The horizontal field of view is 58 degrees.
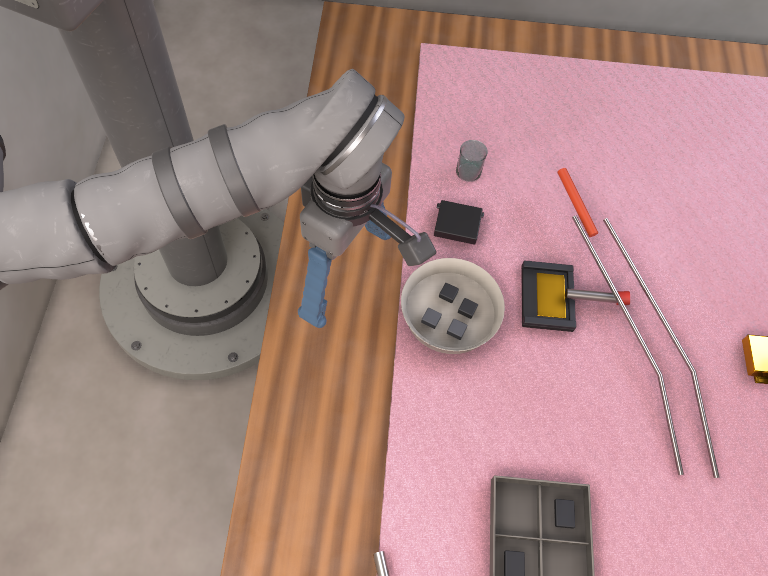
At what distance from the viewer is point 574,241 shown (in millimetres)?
1149

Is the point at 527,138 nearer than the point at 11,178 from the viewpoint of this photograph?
Yes

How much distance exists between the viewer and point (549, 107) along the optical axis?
4.209ft

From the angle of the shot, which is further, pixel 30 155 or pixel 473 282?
pixel 30 155

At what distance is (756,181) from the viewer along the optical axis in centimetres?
122.6

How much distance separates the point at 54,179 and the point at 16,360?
472 millimetres

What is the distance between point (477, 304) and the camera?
1067 mm

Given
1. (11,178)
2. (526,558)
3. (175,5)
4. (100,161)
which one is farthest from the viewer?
(175,5)

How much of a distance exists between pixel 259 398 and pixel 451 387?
0.915 ft

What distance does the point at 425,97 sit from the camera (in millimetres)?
1279

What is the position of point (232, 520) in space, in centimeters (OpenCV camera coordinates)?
(-20.1, 30.9, 92.8)

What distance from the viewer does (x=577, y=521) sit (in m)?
0.94

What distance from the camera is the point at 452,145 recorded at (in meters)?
1.23

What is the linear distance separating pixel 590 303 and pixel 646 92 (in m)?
0.48

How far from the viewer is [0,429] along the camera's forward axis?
1.67 metres

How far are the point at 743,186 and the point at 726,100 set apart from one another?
19.9 centimetres

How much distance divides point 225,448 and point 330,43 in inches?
38.10

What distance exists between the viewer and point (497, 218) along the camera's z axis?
1163 millimetres

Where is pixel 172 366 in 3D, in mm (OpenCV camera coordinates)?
(-525, 195, 1734)

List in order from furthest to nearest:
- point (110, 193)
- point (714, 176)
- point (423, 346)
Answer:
point (714, 176) → point (423, 346) → point (110, 193)

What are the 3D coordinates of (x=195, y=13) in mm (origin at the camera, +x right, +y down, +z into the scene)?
(-640, -932, 2374)

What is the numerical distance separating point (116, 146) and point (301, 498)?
743 mm
